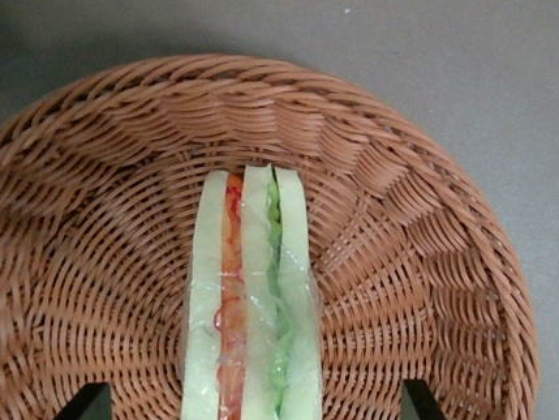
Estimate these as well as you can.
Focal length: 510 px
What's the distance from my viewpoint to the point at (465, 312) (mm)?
248 millimeters

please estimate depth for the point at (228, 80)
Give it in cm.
21.1 centimeters

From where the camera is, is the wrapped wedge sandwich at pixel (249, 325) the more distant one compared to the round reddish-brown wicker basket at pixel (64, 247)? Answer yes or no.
no

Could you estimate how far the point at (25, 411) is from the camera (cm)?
28.1 centimeters

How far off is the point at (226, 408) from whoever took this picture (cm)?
17.6 centimeters

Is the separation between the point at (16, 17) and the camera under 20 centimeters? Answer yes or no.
no

